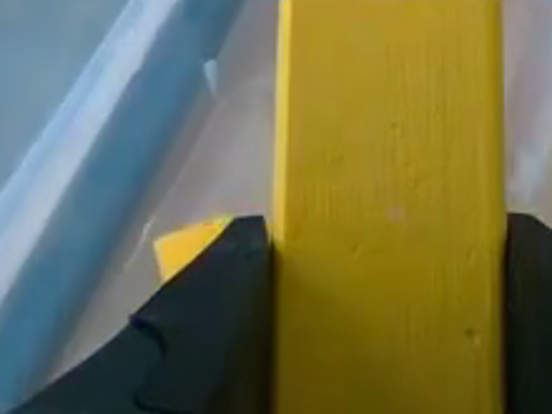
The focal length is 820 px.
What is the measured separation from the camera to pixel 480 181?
0.320 feet

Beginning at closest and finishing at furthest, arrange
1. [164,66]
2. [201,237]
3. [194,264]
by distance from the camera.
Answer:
1. [194,264]
2. [201,237]
3. [164,66]

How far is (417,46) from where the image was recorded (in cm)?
10.0

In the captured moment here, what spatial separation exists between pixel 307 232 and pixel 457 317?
0.020m

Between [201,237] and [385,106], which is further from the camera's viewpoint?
[201,237]

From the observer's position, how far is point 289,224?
98 mm

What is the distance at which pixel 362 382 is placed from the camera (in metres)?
0.096

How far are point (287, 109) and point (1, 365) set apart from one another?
198 mm

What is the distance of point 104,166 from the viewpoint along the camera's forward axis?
0.955ft

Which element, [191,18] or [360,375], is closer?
[360,375]

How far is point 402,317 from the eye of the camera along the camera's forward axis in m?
0.097

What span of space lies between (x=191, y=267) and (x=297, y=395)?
2.0cm

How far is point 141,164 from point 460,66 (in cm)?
22.1

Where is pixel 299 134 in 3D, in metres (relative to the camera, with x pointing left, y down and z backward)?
(-0.003, -0.009, -0.099)

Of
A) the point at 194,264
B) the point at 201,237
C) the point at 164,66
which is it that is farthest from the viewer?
the point at 164,66

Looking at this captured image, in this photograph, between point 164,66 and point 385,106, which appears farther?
point 164,66

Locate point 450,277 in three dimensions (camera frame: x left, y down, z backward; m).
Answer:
(-0.021, 0.008, -0.097)

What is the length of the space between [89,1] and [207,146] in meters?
1.305

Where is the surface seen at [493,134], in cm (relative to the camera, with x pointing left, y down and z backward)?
(-2.7, -0.9, -9.9)

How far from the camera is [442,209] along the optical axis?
0.097 m

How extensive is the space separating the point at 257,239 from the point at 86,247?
0.203 meters

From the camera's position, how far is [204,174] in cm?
31.5

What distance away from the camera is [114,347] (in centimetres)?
7.2
